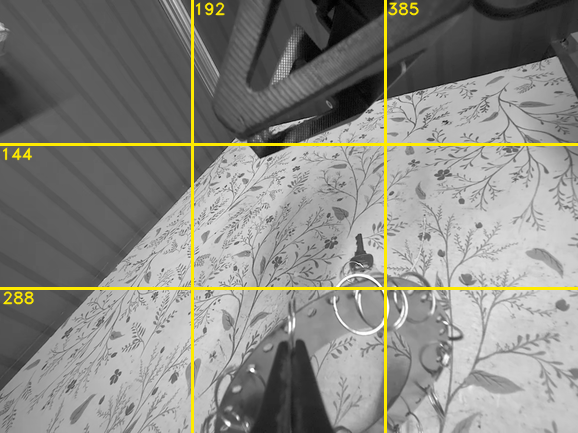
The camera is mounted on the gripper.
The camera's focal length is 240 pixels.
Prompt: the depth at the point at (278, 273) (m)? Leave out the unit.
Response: 0.312

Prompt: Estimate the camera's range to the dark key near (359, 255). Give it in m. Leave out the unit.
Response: 0.277

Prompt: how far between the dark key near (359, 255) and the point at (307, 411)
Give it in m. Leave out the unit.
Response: 0.227

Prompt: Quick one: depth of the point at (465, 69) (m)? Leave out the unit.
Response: 0.471

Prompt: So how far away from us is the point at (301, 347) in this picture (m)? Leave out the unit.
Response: 0.088

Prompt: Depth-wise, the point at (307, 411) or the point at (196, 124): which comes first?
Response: point at (307, 411)

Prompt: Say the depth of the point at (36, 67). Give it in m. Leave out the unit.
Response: 0.436

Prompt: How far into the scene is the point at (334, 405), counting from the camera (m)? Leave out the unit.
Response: 0.193

